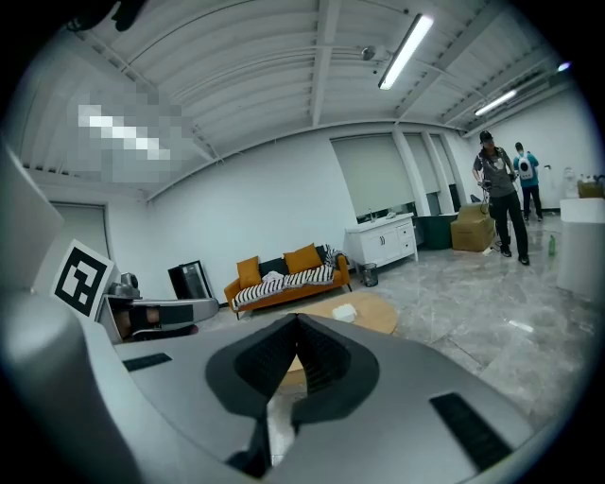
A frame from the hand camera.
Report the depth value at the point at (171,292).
2.31 m
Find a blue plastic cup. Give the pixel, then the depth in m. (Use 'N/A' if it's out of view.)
N/A
